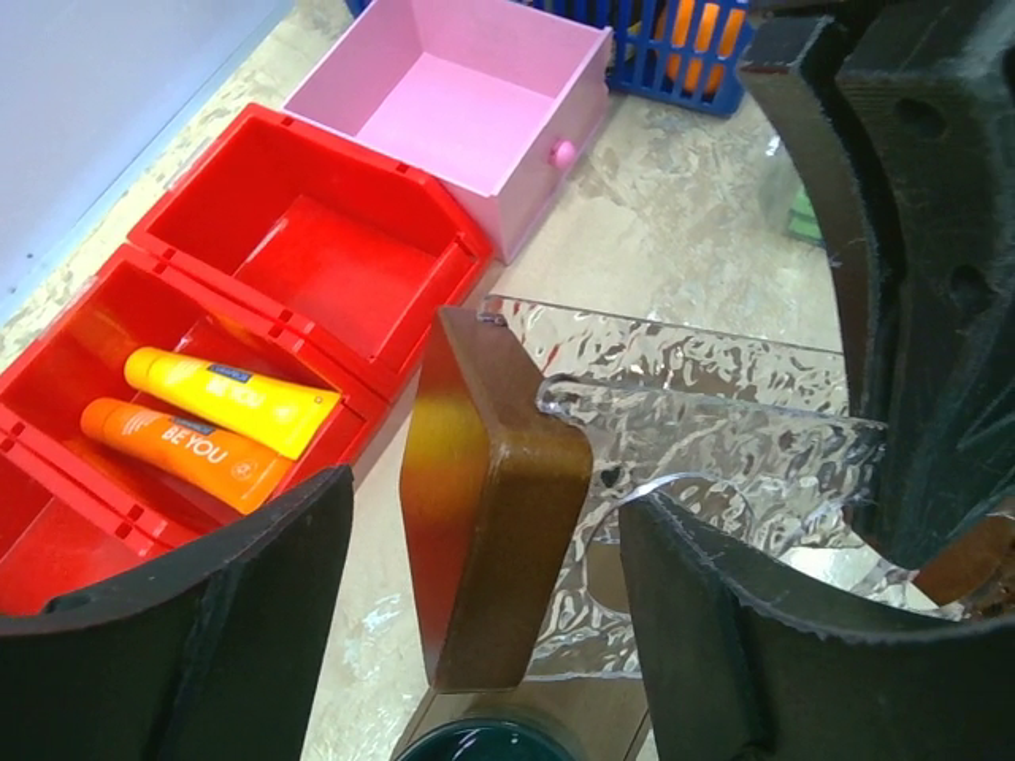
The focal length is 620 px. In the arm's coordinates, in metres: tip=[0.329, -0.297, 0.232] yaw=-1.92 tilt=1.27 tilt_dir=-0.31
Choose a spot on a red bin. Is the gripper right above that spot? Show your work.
Red bin: at (302, 270)
Where the gripper would land: (483, 487)
Offset right in the picture ≈ -0.168 m
Offset up in the picture ≈ 0.215 m
Picture right, in the arm's axes = (cos(yaw), sin(yaw)) = (cos(-1.92), sin(-1.92)) = (-0.342, -0.940)
Picture up, in the arm's axes = (-sin(yaw), cos(yaw)) = (0.940, -0.342)
Move = offset right × picture right + offset up × picture up = -0.168 × (-0.342, -0.940) + 0.215 × (0.940, -0.342) = (0.260, 0.084) m
Target = tip + move = (0.329, -0.297) + (0.260, 0.084) = (0.589, -0.213) m
Length of the move = √(0.260² + 0.084²) = 0.273 m
Lined up (within 0.02 m)? 0.273 ≥ 0.02, so no
